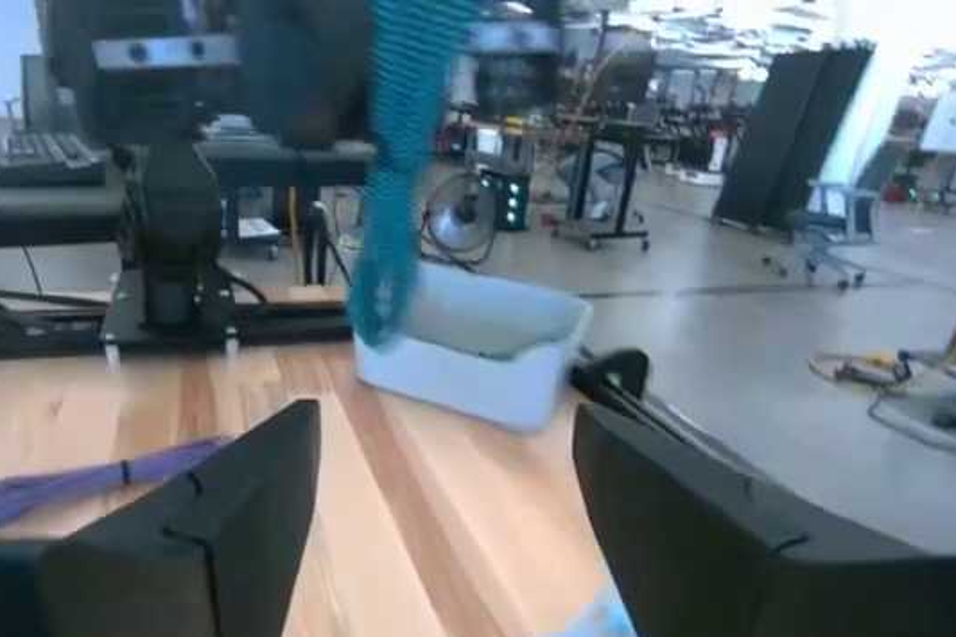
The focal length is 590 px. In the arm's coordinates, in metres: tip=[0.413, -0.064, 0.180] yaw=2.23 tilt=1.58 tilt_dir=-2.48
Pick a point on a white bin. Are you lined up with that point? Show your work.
White bin: pixel (478, 359)
Spot straight below the gripper: below the picture
Error right in the picture: about 0.065 m
Error up in the picture: about 0.337 m
Picture right, in the arm's axes = (cos(yaw), sin(yaw)) = (cos(2.23), sin(2.23)) = (-0.612, 0.790)
Picture up, in the arm's axes = (-sin(yaw), cos(yaw)) = (-0.790, -0.612)
Move = error right * picture right + error up * picture up = 0.065 * (-0.612, 0.790) + 0.337 * (-0.790, -0.612) = (-0.306, -0.155) m
Goal = tip + move = (0.413, -0.064) + (-0.306, -0.155) = (0.107, -0.219) m
Distance to move = sqrt((-0.306)^2 + (-0.155)^2) = 0.343 m
Lined up (within 0.02 m)? 0.343 >= 0.02, so no
